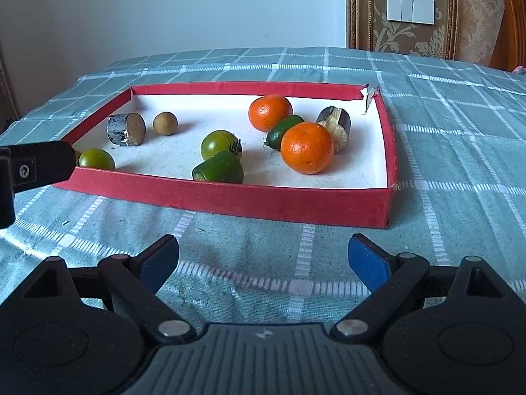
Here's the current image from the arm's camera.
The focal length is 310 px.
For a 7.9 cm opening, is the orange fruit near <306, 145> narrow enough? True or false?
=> true
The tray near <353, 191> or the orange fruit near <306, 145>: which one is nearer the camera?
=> The tray is closer to the camera.
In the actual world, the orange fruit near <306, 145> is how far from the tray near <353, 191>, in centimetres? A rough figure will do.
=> ~7 cm
